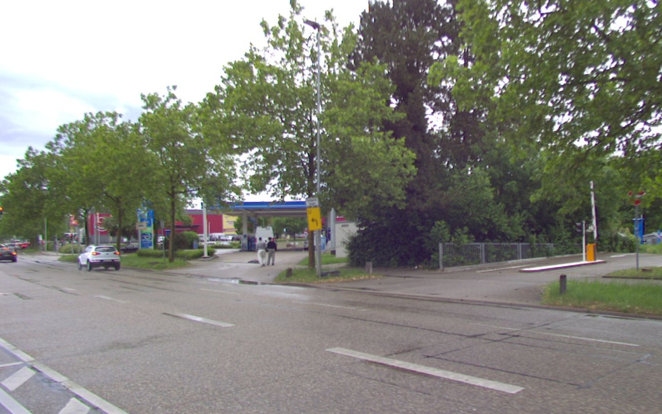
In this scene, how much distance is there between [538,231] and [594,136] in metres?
13.7

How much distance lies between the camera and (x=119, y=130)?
107ft

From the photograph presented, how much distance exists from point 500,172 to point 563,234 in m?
6.68

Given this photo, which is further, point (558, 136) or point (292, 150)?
point (292, 150)

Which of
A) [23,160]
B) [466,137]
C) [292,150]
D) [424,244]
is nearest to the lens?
[292,150]

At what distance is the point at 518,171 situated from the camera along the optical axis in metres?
25.7

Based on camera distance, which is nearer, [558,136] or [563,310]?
[563,310]

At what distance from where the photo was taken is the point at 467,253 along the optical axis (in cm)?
2354

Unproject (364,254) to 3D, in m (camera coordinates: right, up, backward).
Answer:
(1.78, -2.39, -25.98)

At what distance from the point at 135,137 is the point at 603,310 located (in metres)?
30.5

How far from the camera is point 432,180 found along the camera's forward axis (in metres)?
25.4

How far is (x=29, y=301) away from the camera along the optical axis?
15907 millimetres

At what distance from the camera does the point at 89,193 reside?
136ft

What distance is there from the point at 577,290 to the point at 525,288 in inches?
104

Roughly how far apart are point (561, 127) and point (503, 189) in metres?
14.1

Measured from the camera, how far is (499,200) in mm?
25572

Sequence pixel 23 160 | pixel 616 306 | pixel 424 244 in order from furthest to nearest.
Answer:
1. pixel 23 160
2. pixel 424 244
3. pixel 616 306

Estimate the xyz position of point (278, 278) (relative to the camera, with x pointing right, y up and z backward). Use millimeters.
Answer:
(-2442, -3289, -23907)

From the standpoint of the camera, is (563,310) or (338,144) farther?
(338,144)

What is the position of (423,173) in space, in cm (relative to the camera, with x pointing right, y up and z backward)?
(474, 166, -2521)

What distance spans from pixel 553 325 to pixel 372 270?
1248 centimetres

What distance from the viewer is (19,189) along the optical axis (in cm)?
5064

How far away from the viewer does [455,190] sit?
2355cm
